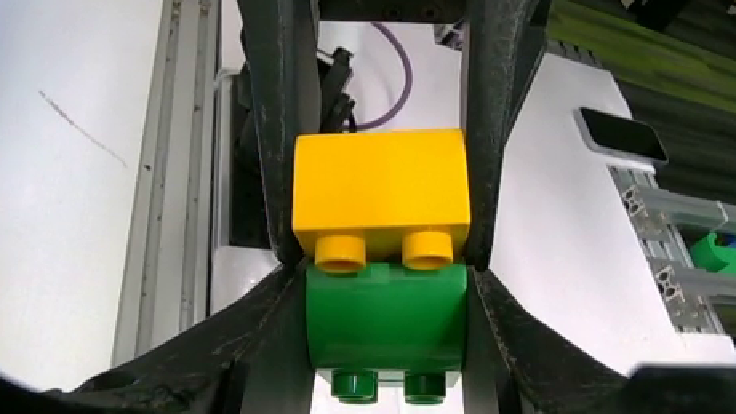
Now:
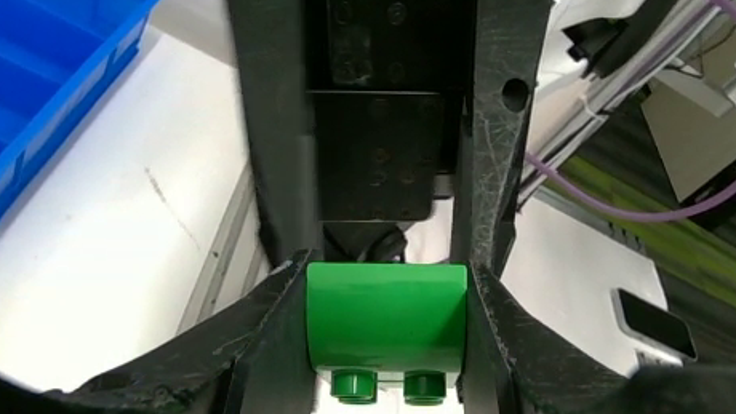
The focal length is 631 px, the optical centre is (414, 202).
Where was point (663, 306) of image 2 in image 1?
[627, 115]
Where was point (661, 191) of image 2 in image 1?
[606, 0]
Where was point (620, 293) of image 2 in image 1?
[582, 112]
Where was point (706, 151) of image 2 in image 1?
out of view
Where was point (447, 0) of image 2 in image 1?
moved
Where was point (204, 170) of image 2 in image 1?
[108, 79]
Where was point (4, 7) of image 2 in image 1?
out of view
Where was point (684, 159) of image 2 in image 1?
out of view
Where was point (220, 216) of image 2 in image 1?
[140, 125]
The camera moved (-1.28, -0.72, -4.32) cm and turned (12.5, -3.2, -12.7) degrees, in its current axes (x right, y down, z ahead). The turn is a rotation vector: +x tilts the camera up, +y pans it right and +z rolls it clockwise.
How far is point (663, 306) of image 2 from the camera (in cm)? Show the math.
Match in image 1: (627, 115)
Lens distortion: small
Corrected for the turn = (627, 115) rotated by (-12.5, 3.2, 12.7) degrees = (666, 306)
Parallax in x = 666 - 663 = 3 px, too small to triangulate
Depth by eye ≈ 96.0 cm
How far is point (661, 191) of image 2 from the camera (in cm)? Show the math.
Match in image 1: (606, 0)
Lens distortion: small
Corrected for the turn = (606, 0) rotated by (-12.5, 3.2, 12.7) degrees = (661, 190)
Parallax in y = 190 - 191 = -1 px, too small to triangulate
Depth by eye ≈ 347.2 cm
